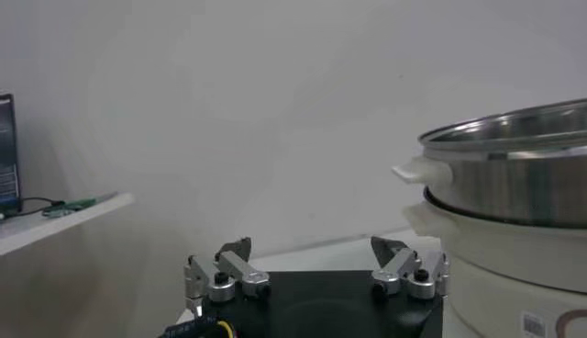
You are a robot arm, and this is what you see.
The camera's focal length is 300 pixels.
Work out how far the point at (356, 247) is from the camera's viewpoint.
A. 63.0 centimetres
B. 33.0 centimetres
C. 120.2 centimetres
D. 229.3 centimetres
A

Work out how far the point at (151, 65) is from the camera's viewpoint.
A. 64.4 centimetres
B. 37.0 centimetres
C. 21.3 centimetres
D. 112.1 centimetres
A

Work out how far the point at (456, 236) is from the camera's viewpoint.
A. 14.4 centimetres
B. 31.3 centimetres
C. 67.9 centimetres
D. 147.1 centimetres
B

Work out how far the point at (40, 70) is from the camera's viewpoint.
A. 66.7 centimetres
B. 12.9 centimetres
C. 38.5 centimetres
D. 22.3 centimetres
A

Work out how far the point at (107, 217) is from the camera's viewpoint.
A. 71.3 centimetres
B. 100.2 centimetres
A

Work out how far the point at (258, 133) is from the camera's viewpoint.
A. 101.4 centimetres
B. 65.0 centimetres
B

